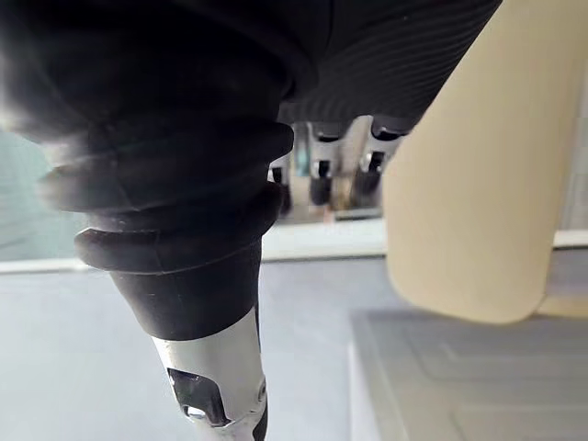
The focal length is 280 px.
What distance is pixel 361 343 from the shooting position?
0.44 meters

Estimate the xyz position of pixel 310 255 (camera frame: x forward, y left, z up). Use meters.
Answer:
(0.599, -0.051, -0.051)

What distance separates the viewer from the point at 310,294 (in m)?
0.62

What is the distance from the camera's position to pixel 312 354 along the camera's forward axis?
659mm

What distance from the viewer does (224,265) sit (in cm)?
6.4

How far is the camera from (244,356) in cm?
7.9

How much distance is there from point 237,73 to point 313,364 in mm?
715

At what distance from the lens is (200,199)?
0.05 m

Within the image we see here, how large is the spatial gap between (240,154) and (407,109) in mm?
61

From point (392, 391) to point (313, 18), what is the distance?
395mm

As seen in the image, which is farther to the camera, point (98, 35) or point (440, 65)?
point (440, 65)

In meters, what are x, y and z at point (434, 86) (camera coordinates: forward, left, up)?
(0.077, -0.042, 0.041)

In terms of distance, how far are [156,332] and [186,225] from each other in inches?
1.27

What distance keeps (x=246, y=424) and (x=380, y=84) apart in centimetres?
11.0

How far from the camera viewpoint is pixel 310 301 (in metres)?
0.62

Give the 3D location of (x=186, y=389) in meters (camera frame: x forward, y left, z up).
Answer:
(0.076, 0.027, -0.043)

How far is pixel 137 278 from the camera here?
0.200ft

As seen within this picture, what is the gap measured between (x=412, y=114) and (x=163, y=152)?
79 mm

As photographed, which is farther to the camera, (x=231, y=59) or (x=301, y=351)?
(x=301, y=351)

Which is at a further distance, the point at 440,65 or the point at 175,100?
the point at 440,65

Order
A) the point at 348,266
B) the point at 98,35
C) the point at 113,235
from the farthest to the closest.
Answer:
the point at 348,266 > the point at 113,235 > the point at 98,35

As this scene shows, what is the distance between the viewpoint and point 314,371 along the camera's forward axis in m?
0.67

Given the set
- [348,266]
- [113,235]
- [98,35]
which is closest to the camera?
[98,35]
